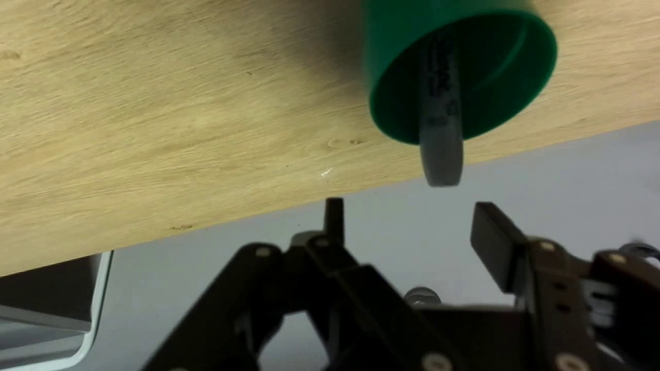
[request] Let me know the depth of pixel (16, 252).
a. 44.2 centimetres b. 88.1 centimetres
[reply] a
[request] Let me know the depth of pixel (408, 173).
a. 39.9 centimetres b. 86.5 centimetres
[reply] a
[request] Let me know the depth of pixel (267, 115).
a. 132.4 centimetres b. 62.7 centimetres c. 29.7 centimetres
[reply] c
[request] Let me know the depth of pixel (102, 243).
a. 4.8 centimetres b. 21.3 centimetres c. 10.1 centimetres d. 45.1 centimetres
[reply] d
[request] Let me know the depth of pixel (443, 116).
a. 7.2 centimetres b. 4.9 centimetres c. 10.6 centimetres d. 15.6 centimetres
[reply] d
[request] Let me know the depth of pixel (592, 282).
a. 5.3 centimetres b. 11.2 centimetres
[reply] b
